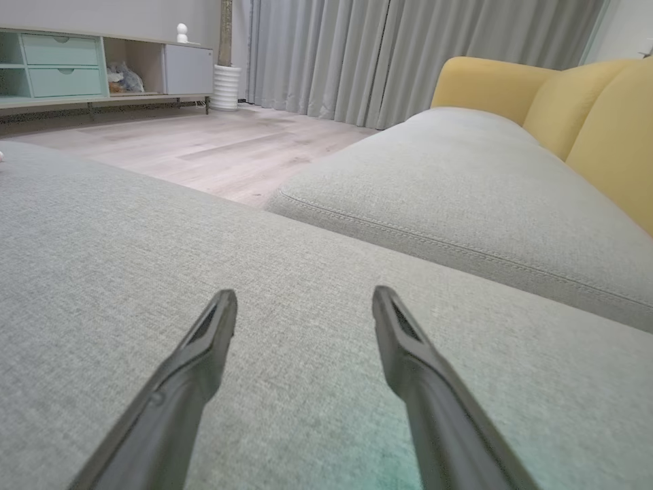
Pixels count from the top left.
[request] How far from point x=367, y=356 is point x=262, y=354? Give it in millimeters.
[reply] About 43 mm
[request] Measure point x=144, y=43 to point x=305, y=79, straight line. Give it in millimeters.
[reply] About 1684 mm
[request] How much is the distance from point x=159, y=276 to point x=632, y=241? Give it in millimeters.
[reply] About 556 mm
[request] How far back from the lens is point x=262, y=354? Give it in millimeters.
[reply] About 127 mm
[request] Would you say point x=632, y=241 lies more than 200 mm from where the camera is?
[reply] Yes
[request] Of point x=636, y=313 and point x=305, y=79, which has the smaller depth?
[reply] Point x=636, y=313
